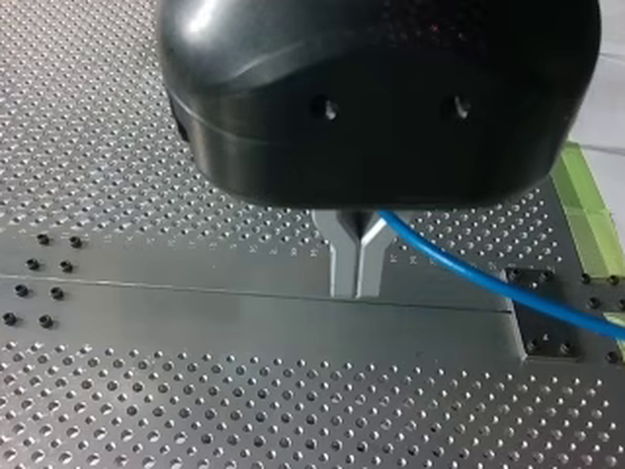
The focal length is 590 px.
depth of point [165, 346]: 501 mm
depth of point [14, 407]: 454 mm
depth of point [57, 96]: 711 mm
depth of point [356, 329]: 530 mm
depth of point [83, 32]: 806 mm
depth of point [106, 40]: 800 mm
